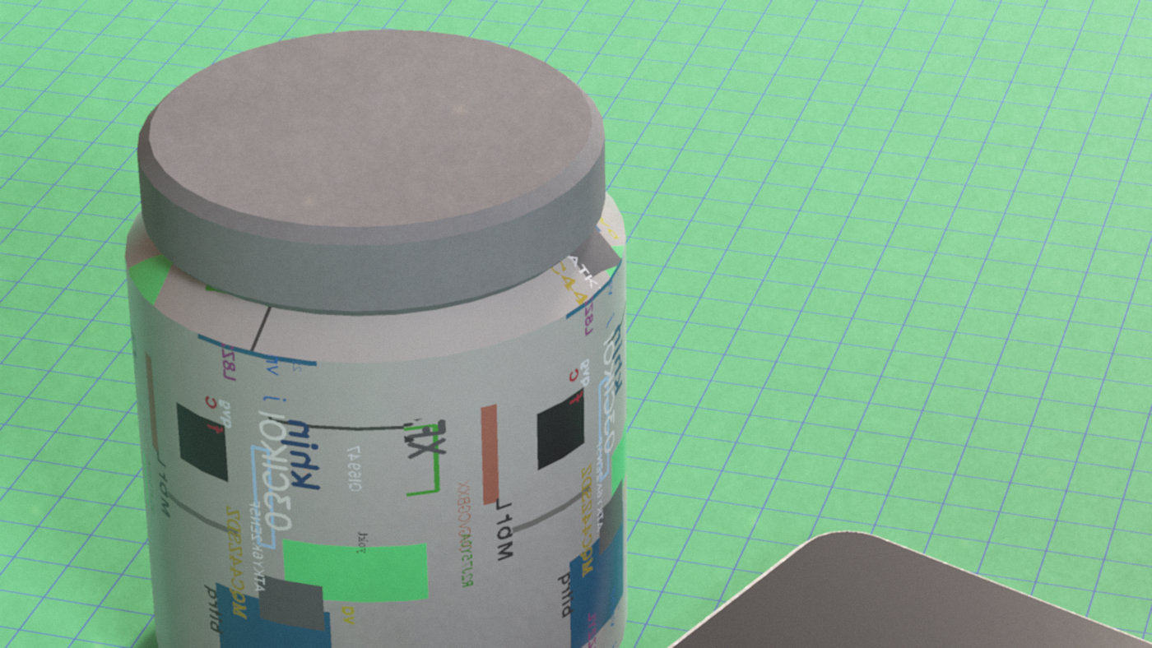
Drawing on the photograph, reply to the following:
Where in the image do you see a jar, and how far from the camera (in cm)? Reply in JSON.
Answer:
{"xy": [380, 350], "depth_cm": 53.2}

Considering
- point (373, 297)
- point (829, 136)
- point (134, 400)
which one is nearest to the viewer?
point (373, 297)

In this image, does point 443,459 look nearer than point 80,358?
Yes

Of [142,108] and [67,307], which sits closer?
[67,307]

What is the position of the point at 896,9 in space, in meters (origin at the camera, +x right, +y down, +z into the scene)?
(0.073, -0.072, 0.822)

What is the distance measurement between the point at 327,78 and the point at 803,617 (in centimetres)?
11.9

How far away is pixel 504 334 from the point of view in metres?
0.537

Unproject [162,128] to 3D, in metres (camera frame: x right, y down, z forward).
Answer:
(-0.064, -0.030, 0.555)

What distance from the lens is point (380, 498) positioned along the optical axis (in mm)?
543

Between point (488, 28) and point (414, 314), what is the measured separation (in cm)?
28.9

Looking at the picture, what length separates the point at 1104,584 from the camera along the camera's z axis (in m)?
0.617

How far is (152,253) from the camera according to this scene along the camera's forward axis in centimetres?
55.4

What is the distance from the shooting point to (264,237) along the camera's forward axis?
528mm

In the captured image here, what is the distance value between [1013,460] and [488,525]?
0.138m

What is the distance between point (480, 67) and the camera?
1.878 feet

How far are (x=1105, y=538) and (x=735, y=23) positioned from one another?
22.2 centimetres

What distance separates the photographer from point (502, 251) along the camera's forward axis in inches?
20.99

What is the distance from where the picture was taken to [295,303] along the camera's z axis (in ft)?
1.745
